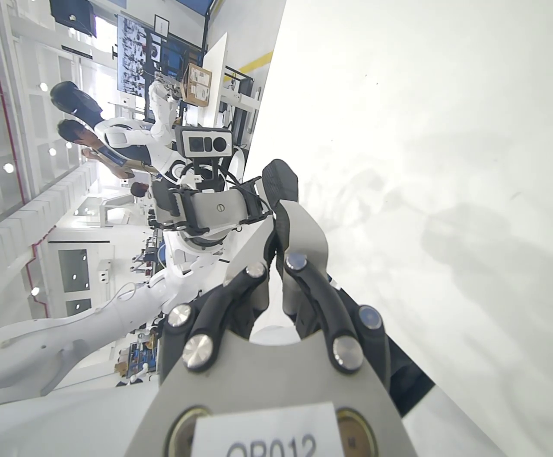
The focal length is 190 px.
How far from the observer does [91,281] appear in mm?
3734

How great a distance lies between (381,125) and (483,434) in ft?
1.029

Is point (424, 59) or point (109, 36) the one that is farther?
point (109, 36)

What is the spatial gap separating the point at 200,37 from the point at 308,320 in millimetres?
5584

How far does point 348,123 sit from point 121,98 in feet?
16.065

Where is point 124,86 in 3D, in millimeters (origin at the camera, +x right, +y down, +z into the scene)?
(-2704, -2083, 3141)

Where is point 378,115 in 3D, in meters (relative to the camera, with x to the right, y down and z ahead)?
(0.120, -0.134, 0.261)

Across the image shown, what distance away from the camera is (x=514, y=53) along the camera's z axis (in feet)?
0.516

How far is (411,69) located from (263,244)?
27.5cm

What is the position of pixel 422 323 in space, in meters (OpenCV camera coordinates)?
(0.135, 0.111, 0.197)

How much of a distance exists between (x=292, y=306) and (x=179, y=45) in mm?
4758

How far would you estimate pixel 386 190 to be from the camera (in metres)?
0.244

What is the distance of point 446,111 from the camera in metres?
0.196

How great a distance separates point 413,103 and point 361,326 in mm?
258

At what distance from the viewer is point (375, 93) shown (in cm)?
26.5

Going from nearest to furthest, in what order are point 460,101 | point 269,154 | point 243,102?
point 460,101, point 269,154, point 243,102

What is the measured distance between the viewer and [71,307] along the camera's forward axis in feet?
12.112

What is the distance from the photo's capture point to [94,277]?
3746 millimetres

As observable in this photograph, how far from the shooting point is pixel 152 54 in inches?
124.60

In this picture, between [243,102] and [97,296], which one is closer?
[243,102]

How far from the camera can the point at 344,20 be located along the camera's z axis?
0.312 m

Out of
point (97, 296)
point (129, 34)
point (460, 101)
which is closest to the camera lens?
point (460, 101)

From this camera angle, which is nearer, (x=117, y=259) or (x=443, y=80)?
(x=443, y=80)
